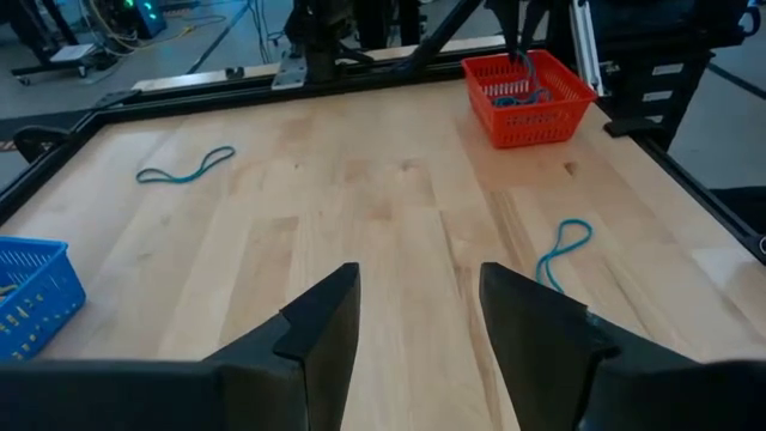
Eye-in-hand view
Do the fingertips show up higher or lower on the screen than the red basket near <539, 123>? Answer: Lower.
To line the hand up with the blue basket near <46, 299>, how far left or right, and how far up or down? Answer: Left: 27.3 cm, down: 10.4 cm.
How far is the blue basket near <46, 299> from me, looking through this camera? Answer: 29.5 cm.
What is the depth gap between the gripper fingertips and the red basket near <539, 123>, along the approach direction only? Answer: 32.9 cm.
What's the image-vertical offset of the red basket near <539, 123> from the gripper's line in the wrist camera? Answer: Up: 1.0 cm.
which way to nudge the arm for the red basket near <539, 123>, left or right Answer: Right.
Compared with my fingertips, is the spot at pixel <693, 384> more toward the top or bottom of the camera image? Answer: Bottom.
